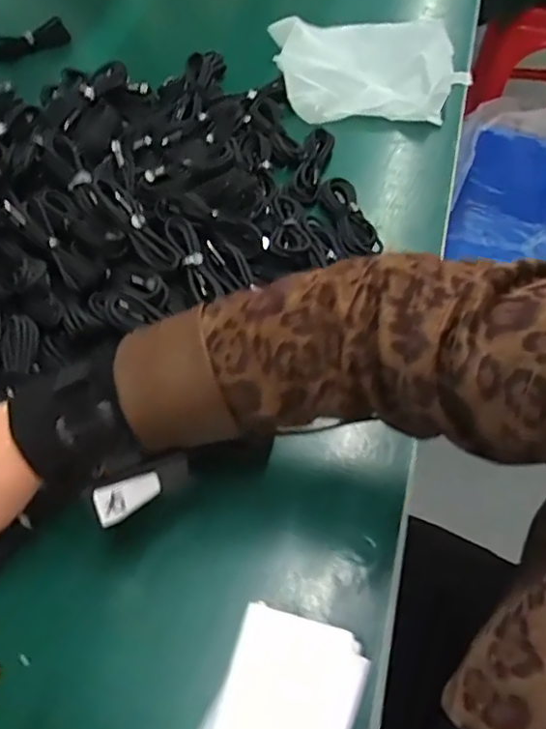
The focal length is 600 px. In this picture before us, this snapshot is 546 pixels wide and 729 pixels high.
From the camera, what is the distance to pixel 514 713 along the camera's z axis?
0.244 meters

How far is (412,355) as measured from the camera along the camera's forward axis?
0.293 metres

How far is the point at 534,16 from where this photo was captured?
4.428 ft

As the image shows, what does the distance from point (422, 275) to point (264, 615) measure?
0.246 metres

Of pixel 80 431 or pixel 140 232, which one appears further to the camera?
pixel 140 232

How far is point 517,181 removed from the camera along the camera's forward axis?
1472 mm

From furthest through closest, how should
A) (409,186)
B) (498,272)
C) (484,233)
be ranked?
(484,233), (409,186), (498,272)

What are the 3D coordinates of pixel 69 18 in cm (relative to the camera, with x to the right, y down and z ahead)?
(-39.9, -67.6, 113.6)

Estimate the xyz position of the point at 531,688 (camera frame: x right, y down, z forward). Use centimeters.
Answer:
(10.1, 12.8, 24.4)

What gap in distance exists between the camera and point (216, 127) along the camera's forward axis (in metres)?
0.647

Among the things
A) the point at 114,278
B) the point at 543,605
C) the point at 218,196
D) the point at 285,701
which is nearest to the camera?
the point at 543,605

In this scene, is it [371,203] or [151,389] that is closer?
[151,389]

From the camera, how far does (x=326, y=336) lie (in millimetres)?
327

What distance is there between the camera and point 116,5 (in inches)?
43.31

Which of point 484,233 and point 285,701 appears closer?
point 285,701

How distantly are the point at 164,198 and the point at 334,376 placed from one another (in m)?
0.310

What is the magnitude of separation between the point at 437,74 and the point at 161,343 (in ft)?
1.762

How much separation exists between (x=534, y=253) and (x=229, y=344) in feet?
4.888

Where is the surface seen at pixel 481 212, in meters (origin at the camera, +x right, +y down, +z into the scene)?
(0.532, -0.391, 1.558)

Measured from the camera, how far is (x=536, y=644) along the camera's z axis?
0.815 feet

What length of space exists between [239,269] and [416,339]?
262 mm

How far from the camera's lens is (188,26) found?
1108 mm

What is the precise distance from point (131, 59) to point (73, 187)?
30.99 inches
